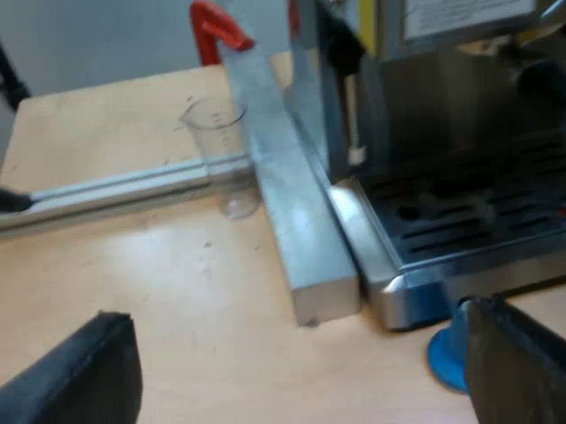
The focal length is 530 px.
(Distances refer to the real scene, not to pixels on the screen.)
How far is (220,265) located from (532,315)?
0.262 m

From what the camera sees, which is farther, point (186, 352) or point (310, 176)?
point (310, 176)

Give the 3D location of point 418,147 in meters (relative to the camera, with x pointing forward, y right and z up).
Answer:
(0.471, 0.113, 0.068)

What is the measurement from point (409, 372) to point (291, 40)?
31.2 cm

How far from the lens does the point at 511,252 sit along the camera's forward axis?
0.398m

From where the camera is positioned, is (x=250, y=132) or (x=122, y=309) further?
(x=250, y=132)

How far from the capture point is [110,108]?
695 millimetres

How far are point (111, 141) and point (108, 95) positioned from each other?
0.111 meters

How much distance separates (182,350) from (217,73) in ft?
1.426

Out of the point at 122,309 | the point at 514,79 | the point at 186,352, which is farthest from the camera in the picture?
the point at 122,309

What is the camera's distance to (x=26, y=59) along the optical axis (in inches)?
44.96

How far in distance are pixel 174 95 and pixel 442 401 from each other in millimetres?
508

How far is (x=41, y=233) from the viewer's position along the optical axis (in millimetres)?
539

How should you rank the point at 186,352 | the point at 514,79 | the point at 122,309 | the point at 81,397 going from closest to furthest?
the point at 81,397
the point at 514,79
the point at 186,352
the point at 122,309

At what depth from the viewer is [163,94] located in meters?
0.709

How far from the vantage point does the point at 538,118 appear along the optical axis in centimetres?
48.1

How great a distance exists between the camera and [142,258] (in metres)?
0.502

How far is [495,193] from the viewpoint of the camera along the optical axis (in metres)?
0.439

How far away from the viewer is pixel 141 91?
28.25 inches

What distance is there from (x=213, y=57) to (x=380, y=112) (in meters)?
0.388

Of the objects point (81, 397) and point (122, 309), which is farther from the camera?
point (122, 309)

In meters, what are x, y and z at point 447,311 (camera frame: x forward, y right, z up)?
(0.407, 0.119, -0.065)

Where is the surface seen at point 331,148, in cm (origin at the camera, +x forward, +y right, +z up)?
(45.1, 3.5, 6.5)
